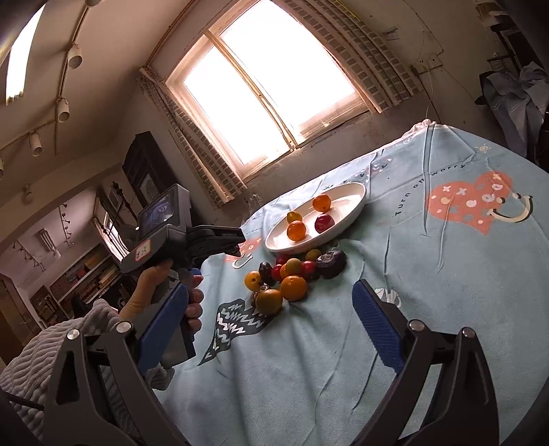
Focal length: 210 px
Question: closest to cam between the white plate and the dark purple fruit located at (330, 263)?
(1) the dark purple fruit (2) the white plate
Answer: 1

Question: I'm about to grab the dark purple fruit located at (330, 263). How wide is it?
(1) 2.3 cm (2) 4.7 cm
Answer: 2

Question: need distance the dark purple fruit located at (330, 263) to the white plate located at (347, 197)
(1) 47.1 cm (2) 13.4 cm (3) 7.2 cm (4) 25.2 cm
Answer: 4

